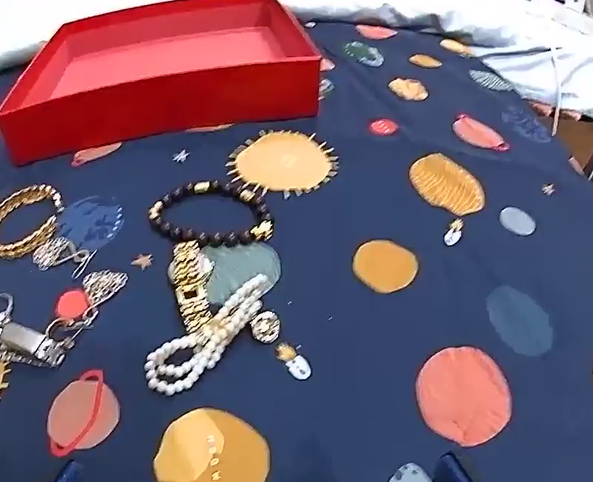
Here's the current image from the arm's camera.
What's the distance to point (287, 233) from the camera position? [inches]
around 10.2 inches

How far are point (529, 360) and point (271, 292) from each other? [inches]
around 5.3 inches

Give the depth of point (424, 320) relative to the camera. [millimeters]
around 219 millimeters

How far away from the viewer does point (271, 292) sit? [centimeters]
around 22.9 centimeters

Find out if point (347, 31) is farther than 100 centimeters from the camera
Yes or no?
no

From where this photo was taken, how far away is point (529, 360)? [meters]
around 0.204 meters

